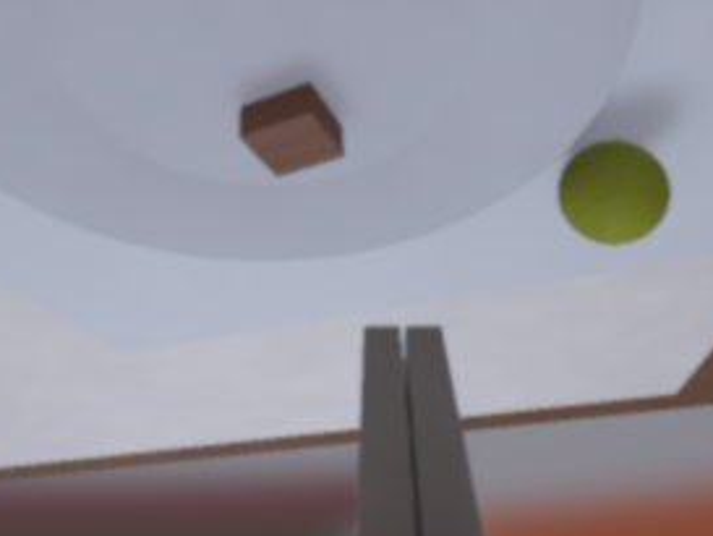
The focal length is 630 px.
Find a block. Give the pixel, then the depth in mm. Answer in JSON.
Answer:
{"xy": [291, 129], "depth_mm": 212}

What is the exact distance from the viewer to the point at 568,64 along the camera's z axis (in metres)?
0.20

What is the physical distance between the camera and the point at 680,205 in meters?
0.31

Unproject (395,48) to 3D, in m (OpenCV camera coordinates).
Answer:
(0.013, -0.073, 0.201)

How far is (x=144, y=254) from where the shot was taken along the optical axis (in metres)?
0.32

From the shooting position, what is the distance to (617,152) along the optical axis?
0.793 ft

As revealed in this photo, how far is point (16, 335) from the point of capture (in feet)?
1.33

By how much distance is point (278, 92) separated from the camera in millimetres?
216

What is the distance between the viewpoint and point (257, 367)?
0.49 metres

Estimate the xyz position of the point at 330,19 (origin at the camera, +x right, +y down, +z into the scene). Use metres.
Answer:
(-0.008, -0.078, 0.188)

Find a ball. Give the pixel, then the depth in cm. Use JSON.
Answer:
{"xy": [615, 192], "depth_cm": 23.8}

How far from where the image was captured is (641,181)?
0.776ft
